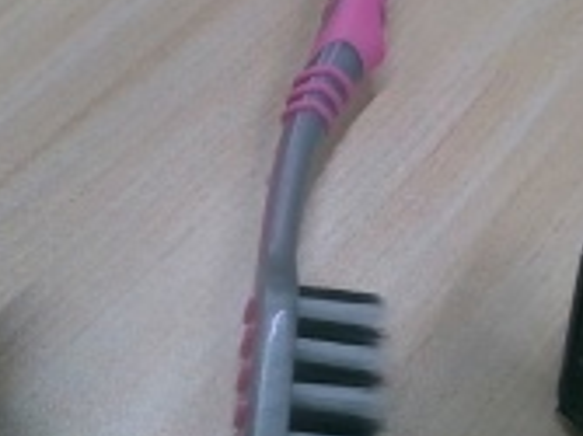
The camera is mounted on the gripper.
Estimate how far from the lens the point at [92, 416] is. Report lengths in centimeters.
9.8 cm
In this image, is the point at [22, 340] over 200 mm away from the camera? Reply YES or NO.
NO
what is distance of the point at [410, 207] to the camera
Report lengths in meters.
0.120 m
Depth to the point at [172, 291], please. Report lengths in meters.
0.108 m
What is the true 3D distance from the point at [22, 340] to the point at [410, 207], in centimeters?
6.1 cm
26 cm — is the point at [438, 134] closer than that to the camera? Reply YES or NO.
YES
